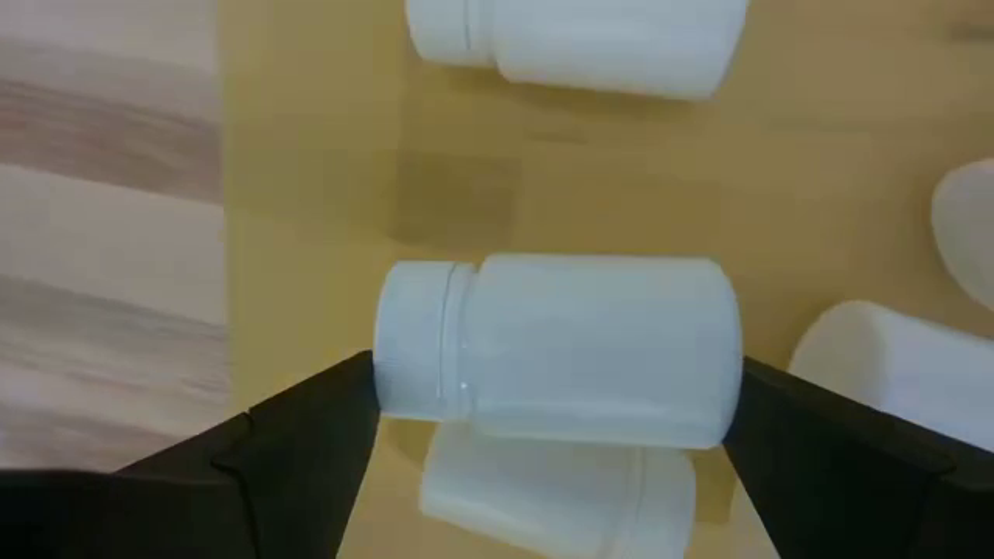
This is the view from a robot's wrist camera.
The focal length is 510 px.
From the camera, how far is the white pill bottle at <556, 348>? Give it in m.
Approximately 0.091 m
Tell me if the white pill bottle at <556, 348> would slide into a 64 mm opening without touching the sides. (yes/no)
Yes
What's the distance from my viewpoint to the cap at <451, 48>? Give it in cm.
Approximately 11.3 cm
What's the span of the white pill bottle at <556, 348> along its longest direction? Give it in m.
Approximately 0.067 m
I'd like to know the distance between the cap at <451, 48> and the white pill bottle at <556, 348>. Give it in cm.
Approximately 7.2 cm
